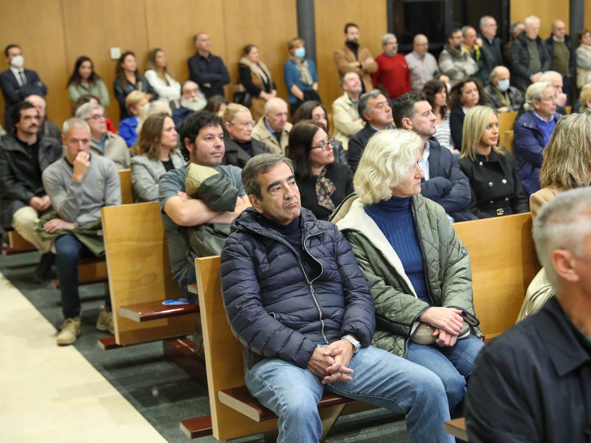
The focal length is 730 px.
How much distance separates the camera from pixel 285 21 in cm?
1029

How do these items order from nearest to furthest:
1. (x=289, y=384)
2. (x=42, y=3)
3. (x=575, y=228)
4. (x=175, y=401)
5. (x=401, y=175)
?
(x=575, y=228) < (x=289, y=384) < (x=401, y=175) < (x=175, y=401) < (x=42, y=3)

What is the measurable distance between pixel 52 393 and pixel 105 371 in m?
0.32

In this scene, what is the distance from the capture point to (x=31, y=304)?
4.70 m

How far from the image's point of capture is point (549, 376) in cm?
142

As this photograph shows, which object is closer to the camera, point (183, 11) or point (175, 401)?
point (175, 401)

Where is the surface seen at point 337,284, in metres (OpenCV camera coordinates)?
(0.14, 0.22, 2.55)

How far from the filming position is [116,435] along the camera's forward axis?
2.97m

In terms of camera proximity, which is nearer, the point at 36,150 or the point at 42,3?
the point at 36,150

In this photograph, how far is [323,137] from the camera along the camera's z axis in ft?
12.2

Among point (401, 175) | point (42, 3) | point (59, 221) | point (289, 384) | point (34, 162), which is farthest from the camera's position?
point (42, 3)

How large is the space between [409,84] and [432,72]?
432 millimetres

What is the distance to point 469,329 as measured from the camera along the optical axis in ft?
8.52

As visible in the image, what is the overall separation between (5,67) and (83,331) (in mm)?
5590

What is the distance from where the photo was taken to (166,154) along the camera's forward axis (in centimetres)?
440

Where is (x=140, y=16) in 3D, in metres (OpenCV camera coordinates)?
(-2.00, -2.64, 9.47)

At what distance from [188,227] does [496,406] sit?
2.15m

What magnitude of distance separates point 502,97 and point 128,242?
532cm

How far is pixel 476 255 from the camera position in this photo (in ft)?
9.57

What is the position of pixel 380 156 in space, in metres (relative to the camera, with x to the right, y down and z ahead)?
(0.32, -0.24, 2.75)

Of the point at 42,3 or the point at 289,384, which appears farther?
the point at 42,3

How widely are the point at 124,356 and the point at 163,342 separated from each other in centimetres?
22

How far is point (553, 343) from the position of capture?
1438 millimetres
